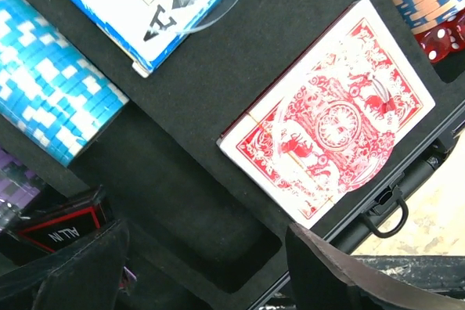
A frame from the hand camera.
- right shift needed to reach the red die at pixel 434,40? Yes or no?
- yes
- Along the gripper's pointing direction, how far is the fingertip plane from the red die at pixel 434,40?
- Approx. 3.2 in.
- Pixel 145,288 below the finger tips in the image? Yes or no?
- Yes.
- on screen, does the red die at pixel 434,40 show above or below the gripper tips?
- Above.
